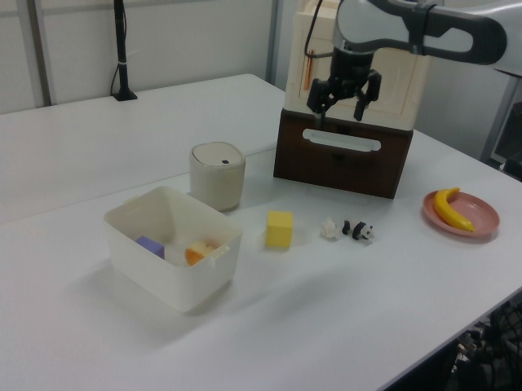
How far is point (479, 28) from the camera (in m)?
0.62
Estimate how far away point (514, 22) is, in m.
0.61
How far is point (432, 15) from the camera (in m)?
0.66
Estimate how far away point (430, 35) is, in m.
0.66
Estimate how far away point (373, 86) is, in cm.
99.2
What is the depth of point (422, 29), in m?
0.67
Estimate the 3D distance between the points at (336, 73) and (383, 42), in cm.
21.2
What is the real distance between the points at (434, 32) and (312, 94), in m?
0.33
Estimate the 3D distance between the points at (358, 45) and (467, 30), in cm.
16.7
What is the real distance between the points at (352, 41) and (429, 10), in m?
0.12
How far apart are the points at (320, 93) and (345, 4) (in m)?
0.23
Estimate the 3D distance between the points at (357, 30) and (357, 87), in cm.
23.6
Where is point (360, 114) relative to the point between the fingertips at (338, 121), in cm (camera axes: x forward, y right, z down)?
-0.3, 4.5, -1.5
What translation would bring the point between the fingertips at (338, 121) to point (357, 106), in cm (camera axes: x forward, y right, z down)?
0.2, 3.9, -3.2
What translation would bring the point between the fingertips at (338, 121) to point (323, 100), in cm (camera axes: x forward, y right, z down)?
-4.5, -3.8, -3.5
